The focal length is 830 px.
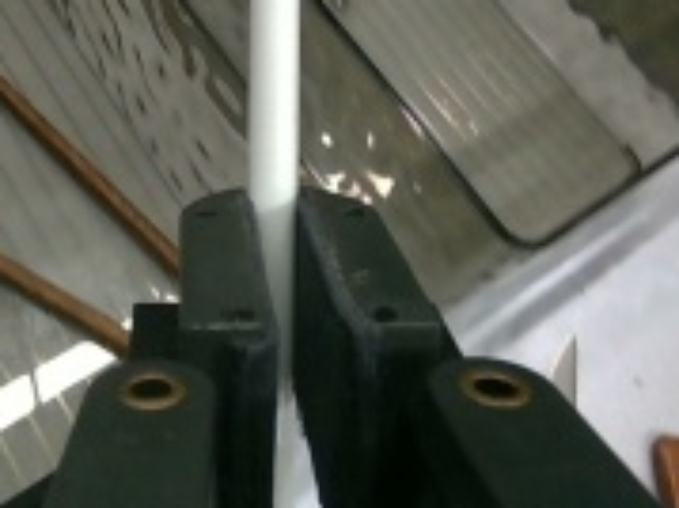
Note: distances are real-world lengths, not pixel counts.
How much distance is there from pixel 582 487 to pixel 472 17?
0.336 meters

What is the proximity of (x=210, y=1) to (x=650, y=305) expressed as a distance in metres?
0.204

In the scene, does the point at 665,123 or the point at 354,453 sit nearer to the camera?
the point at 354,453

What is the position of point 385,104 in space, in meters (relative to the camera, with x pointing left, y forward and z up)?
(-0.012, 0.238, 0.043)

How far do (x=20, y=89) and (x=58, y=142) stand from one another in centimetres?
2.8

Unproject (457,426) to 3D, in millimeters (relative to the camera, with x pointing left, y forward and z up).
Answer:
(-9, 67, -13)

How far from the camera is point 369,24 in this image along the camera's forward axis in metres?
0.348

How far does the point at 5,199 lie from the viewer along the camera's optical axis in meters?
0.256

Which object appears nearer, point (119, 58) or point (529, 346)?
point (119, 58)

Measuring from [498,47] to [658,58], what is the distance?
0.207 ft

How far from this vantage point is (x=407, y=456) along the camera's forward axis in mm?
77

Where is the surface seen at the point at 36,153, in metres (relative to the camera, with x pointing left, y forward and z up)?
(0.103, 0.266, 0.034)

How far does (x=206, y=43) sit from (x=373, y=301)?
0.543ft

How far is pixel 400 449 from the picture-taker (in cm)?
7.7

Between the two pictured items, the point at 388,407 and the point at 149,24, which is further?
the point at 149,24

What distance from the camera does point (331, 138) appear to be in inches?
10.38

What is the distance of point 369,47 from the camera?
0.342 m

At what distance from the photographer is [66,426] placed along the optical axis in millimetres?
236

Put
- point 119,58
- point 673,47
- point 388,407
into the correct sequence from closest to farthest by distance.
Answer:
point 388,407
point 119,58
point 673,47

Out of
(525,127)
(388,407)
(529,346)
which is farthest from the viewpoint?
(525,127)

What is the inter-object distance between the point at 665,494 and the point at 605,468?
0.861ft

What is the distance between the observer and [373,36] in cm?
34.5

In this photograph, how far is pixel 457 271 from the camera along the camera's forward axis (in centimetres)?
25.0
